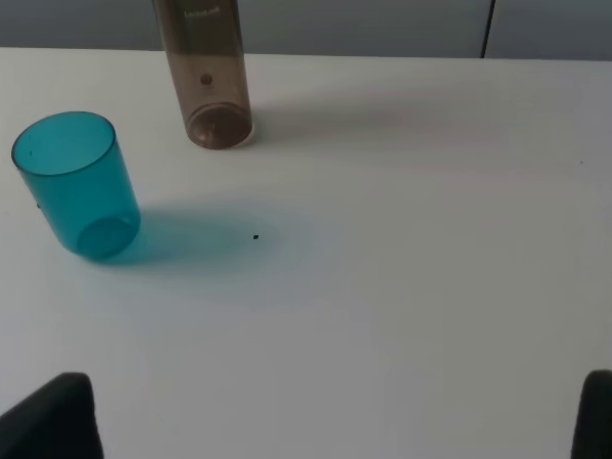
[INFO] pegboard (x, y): not visible
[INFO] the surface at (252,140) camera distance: 57.6 cm
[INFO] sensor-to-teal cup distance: 42.2 cm
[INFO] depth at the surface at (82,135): 46.7 cm
